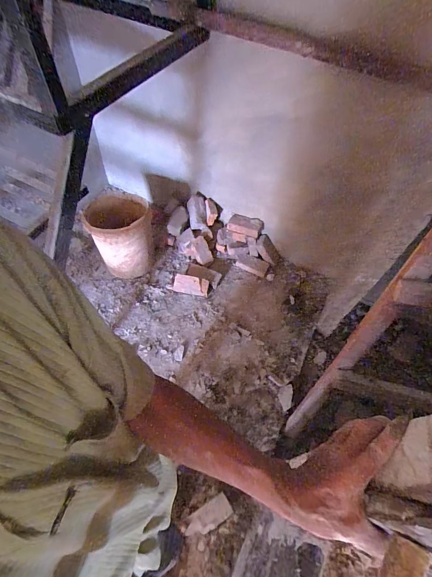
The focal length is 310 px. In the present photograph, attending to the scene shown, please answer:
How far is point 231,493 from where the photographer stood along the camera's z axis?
1123 millimetres

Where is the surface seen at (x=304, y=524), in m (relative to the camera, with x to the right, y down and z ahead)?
(0.092, 0.245, 0.318)

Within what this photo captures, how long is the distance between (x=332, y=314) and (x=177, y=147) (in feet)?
3.74

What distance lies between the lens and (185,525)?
106.1 centimetres

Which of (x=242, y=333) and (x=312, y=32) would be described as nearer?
(x=312, y=32)

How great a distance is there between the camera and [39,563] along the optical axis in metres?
0.26

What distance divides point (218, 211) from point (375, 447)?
1506 mm

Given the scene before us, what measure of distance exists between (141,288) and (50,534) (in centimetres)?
140.7

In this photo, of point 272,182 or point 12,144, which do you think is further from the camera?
point 272,182

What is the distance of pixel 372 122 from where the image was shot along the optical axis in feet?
3.53

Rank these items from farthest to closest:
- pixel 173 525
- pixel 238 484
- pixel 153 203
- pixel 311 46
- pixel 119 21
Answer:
pixel 153 203 > pixel 119 21 > pixel 173 525 > pixel 311 46 > pixel 238 484

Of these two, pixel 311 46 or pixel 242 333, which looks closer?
pixel 311 46

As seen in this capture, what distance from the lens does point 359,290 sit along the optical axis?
3.981 ft

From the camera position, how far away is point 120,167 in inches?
70.63

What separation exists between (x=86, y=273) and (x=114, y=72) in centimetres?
88.5

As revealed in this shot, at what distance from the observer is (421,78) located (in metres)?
0.86

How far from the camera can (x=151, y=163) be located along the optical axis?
5.527ft

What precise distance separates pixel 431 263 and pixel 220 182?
3.587ft

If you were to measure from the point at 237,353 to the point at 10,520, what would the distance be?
1.28 metres

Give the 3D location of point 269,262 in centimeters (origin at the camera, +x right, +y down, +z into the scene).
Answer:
(29.3, -14.2, 166.6)

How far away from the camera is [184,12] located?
90.1cm

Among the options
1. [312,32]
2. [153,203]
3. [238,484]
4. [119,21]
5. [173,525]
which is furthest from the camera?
[153,203]

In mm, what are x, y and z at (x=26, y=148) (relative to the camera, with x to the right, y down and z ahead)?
(-548, -404, 886)
